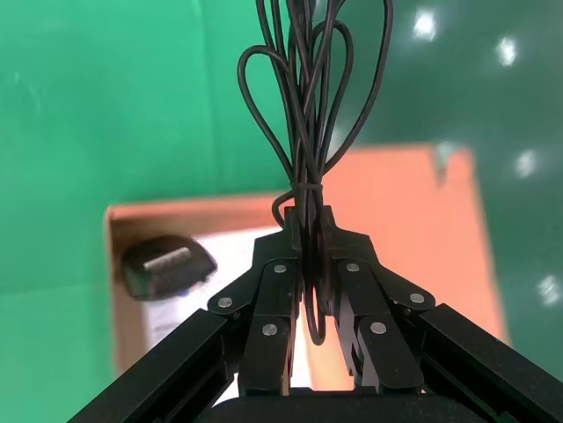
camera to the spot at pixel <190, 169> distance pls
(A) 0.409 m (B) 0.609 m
(A) 0.409 m
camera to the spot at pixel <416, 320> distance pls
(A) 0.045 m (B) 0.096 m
(B) 0.096 m
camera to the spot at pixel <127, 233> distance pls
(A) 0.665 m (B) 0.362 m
(B) 0.362 m
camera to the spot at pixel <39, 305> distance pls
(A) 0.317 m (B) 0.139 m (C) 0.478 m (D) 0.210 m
(A) 0.317 m
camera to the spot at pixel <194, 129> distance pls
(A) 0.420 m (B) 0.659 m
(A) 0.420 m
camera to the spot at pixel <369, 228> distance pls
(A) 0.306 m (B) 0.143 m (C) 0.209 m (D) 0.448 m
(D) 0.448 m
